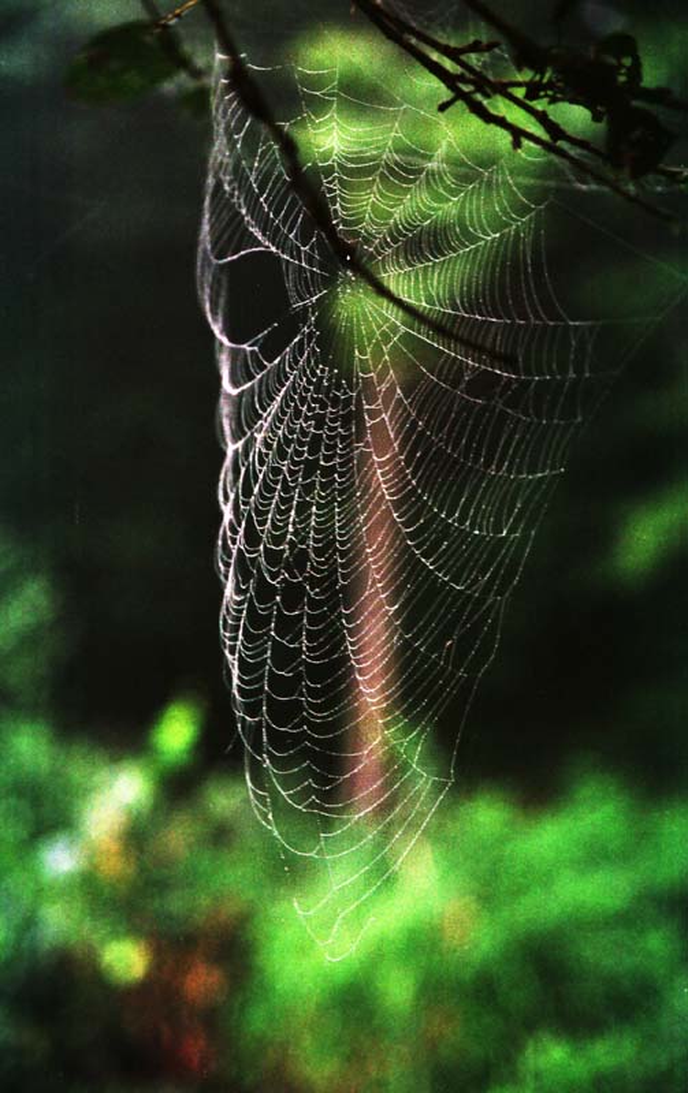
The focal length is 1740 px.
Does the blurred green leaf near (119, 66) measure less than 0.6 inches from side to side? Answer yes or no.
No.

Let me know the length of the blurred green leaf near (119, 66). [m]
Approx. 0.045 meters.

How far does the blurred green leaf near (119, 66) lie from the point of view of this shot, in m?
Approx. 0.747 meters.

